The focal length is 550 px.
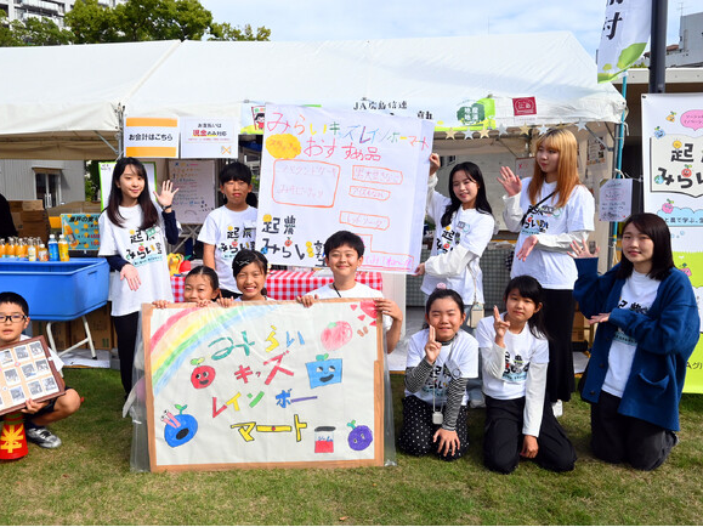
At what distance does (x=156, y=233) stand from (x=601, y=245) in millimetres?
5912

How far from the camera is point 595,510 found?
257cm

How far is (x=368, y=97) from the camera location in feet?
18.7

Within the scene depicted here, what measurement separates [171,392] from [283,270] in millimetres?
2185

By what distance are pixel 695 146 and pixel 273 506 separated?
140 inches

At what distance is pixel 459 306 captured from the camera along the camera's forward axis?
10.1ft

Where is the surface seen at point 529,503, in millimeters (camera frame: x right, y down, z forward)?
(842, 1132, 2618)

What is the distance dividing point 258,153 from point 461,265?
184 inches

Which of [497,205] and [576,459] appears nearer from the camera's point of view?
[576,459]

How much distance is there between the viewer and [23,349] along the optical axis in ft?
9.81

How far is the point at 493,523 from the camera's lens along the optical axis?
2.45 meters

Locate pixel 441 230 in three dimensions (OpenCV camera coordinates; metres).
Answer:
(0.61, -0.23, 3.74)

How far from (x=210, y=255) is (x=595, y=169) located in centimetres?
459

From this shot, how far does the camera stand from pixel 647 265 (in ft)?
10.1

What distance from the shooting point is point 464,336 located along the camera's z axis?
10.3 feet

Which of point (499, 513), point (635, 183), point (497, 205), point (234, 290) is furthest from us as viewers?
point (497, 205)

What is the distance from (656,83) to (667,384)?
7.90ft

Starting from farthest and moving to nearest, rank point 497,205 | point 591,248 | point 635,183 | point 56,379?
1. point 497,205
2. point 635,183
3. point 591,248
4. point 56,379

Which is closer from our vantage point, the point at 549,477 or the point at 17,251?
the point at 549,477

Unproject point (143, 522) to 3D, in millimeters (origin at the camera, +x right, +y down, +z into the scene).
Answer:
(-917, 1144, 2413)

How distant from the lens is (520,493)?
2.71 meters

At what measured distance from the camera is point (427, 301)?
10.4ft

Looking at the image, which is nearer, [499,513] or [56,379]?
[499,513]
